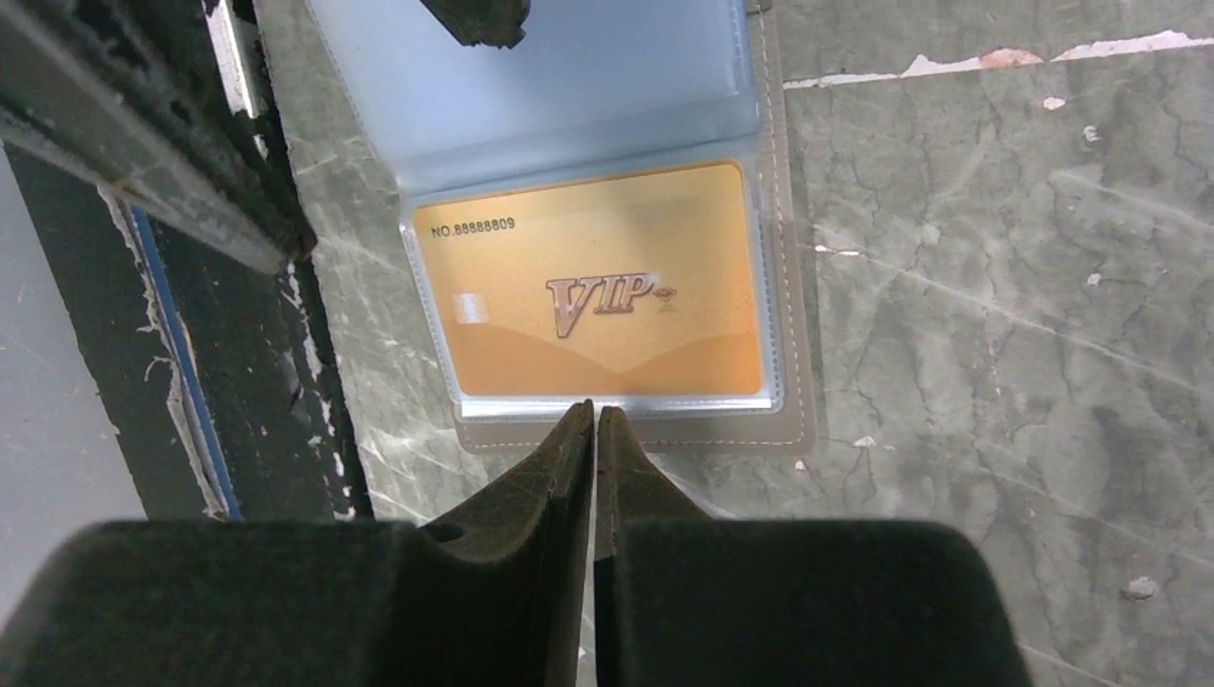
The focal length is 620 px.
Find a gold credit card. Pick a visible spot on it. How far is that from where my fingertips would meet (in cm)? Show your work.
Where the fingertips would meet: pixel (594, 418), depth ~ 14.9 cm
Gold credit card: pixel (591, 279), depth ~ 15.0 cm
Ahead = object depth - fingertip depth = 15.0 - 14.9 = 0.1 cm
Right of the fingertips ~ -0.1 cm
Down from the fingertips ~ -3.3 cm
Distance = sqrt(ahead**2 + right**2 + down**2) = sqrt(0.1**2 + (-0.1)**2 + (-3.3)**2) = 3.3 cm
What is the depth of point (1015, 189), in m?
0.125
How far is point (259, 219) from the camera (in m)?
0.070
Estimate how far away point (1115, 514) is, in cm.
13.8
